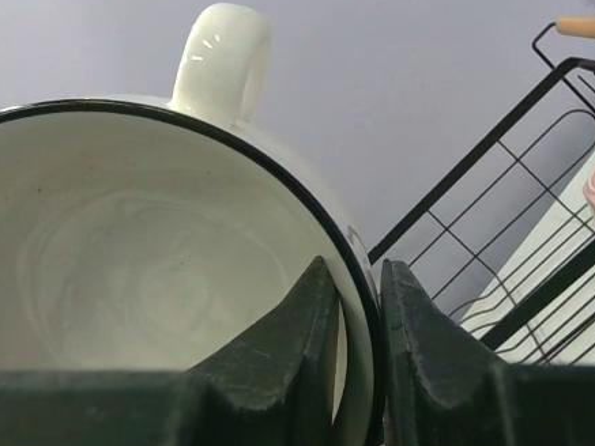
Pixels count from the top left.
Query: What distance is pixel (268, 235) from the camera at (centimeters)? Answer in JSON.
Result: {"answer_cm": 14.4}
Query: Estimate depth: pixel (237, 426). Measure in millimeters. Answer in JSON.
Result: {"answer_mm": 44}
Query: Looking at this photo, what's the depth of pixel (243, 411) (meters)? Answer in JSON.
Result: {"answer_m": 0.042}
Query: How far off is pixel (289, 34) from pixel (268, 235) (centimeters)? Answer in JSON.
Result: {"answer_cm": 61.1}
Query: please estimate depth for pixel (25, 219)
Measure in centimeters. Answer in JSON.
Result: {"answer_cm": 14.4}
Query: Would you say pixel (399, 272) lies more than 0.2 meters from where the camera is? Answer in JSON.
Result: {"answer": false}
